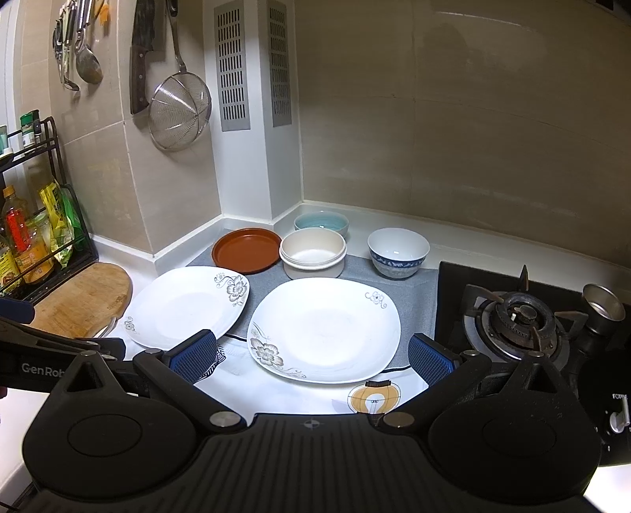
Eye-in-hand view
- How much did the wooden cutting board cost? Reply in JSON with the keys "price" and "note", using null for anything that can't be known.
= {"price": null, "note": "The price can't be told from the photo."}
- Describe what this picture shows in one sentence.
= A dark gripper reaches over a kitchen counter set with plates and bowls, with a gas burner on the right, a rack of bottles and packets on the left, and utensils hanging on the wall.
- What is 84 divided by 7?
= 84 divided by 7 is 12.
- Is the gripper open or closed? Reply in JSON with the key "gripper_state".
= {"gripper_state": "open"}
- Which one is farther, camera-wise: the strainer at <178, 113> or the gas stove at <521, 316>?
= strainer
